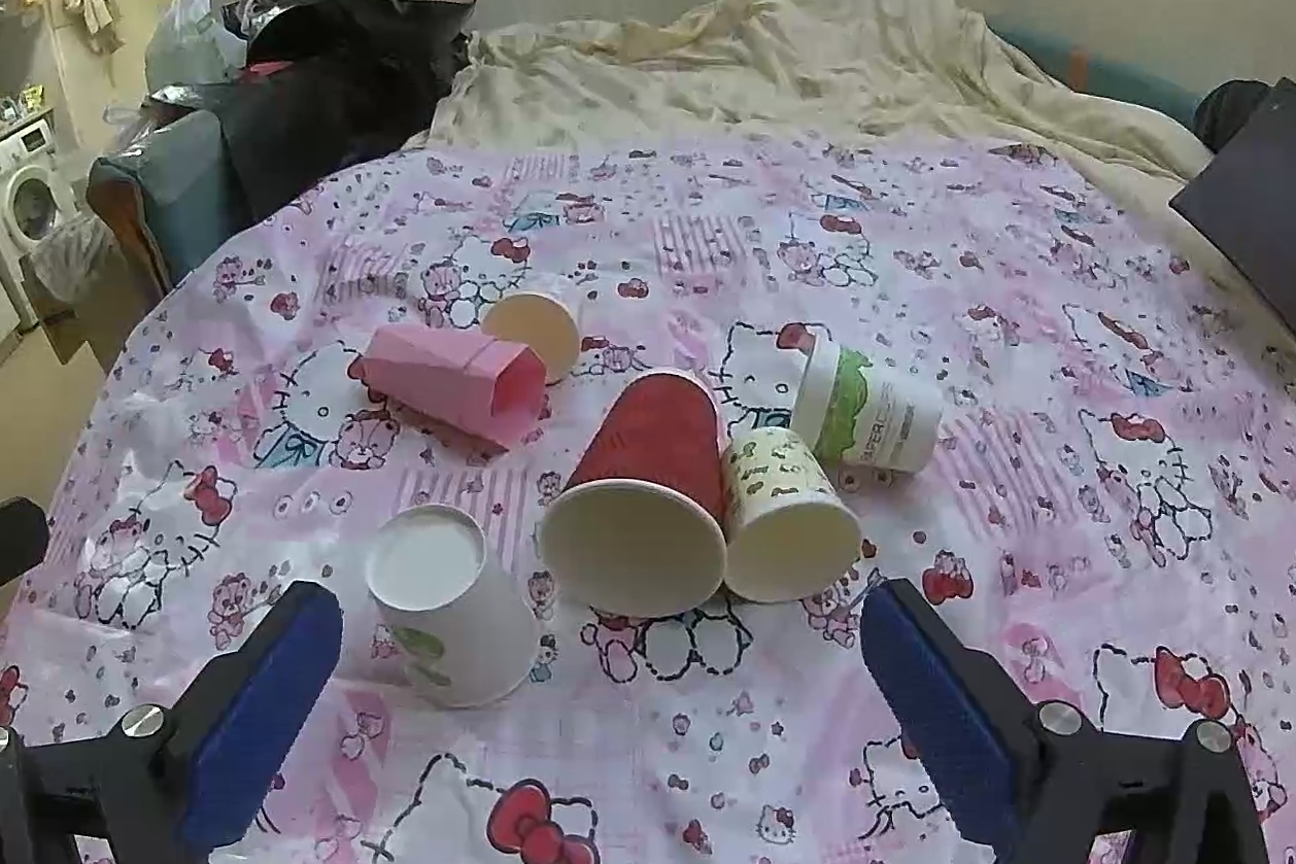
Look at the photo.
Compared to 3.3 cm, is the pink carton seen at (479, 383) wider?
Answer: yes
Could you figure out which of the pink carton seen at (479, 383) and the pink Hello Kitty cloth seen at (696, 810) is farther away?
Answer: pink carton
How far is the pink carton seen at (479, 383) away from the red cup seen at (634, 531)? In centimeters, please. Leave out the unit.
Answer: 14.9
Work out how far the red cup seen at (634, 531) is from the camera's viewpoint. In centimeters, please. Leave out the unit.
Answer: 27.3
